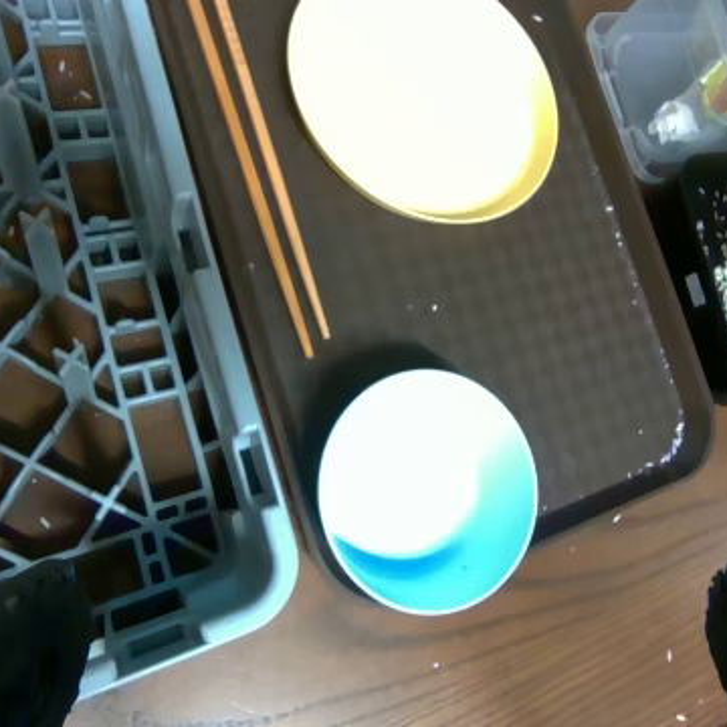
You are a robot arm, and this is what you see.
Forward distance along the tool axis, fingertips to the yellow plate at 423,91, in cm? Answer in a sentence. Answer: The forward distance from the fingertips along the tool axis to the yellow plate at 423,91 is 38.8 centimeters.
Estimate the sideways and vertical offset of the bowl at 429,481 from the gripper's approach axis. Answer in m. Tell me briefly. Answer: The gripper should go 0.022 meters right and 0.150 meters down.
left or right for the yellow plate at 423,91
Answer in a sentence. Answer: Relative to the gripper, the yellow plate at 423,91 is on the right.
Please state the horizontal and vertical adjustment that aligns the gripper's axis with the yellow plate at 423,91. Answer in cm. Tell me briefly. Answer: Go 2.1 centimeters right and 4.4 centimeters up.
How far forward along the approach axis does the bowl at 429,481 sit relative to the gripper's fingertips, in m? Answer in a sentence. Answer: The along-axis distance from the fingertips to the bowl at 429,481 works out to 0.232 meters.
